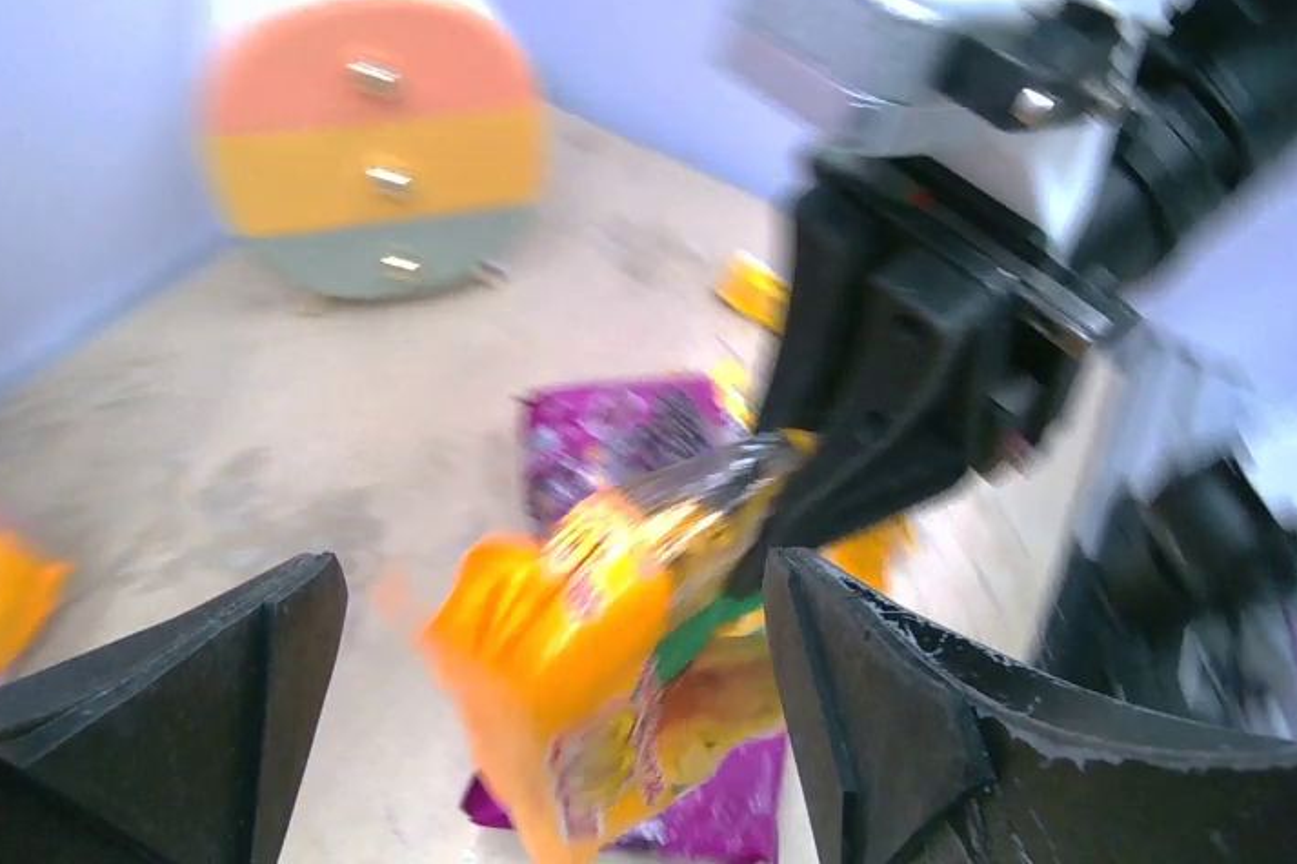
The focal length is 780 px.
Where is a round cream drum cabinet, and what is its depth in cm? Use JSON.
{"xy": [368, 146], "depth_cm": 52.1}
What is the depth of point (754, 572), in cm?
24.1
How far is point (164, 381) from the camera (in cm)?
60.0
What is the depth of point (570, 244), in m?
0.736
